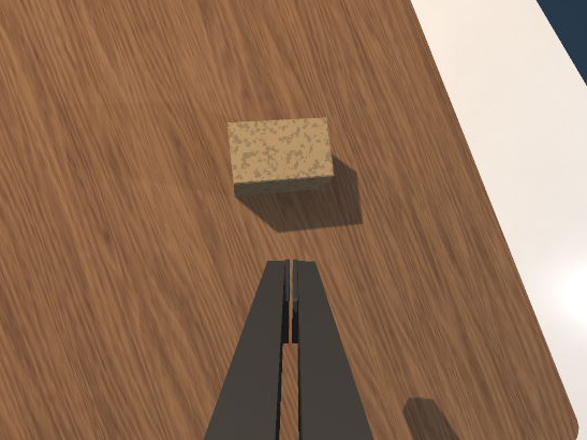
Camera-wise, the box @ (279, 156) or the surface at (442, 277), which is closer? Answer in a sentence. Looking at the box @ (279, 156) and the surface at (442, 277), what sits nearer the lens is the box @ (279, 156).
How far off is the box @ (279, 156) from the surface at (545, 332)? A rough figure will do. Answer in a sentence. In the real scene, the surface at (545, 332) and the box @ (279, 156) are separated by 270 mm, point to point.
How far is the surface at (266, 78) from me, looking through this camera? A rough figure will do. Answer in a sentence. The distance from the camera to the surface at (266, 78) is 281 mm.
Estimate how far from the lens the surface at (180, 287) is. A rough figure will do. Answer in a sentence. The camera depth at the surface at (180, 287) is 255 mm.
